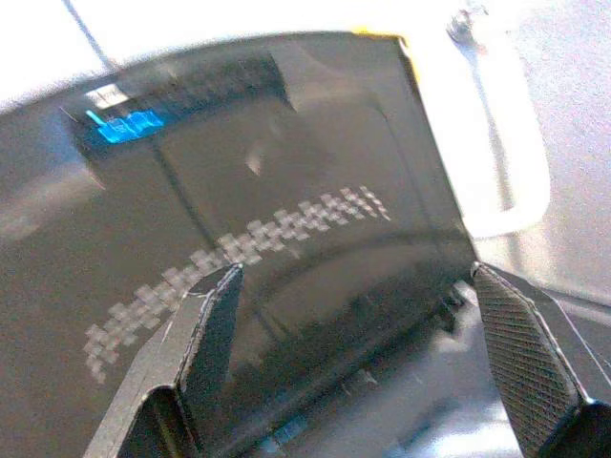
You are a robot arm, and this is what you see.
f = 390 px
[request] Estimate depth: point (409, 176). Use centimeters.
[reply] About 37.5 cm from the camera.
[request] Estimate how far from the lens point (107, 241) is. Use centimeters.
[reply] Close to 27.4 cm.
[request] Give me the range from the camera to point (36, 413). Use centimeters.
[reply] It's 25.9 cm away.
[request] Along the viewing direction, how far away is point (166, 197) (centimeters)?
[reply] Depth: 28.9 cm.
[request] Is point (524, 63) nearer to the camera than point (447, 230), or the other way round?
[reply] It looks like point (447, 230) is nearer.
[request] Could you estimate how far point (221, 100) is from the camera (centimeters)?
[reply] Point (221, 100) sits about 30.0 cm away.
